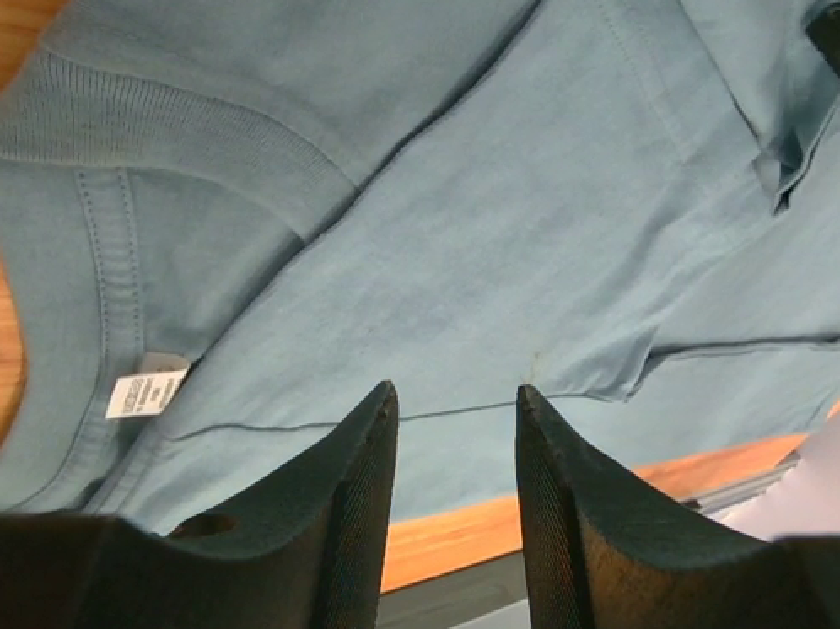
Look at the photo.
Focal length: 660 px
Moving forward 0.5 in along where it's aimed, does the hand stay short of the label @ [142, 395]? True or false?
True.
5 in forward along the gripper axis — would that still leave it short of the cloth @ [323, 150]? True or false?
False.
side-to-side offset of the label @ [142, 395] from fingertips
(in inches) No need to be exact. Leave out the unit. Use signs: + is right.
-4
